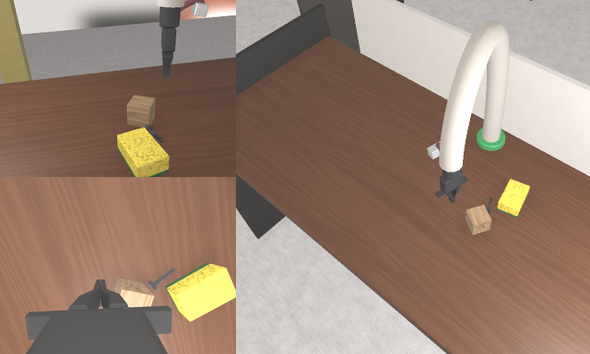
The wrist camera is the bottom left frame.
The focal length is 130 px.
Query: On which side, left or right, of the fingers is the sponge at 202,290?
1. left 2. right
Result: 2
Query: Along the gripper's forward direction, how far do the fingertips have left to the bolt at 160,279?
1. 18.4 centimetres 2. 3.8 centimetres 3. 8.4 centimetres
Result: 3
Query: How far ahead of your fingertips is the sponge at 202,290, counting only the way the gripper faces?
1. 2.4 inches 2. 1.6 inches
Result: 1
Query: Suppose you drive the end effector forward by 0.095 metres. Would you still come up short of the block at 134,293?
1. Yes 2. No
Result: 2
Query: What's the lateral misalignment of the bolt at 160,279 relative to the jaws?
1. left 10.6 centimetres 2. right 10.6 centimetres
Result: 2
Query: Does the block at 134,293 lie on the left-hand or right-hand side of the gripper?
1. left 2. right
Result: 2
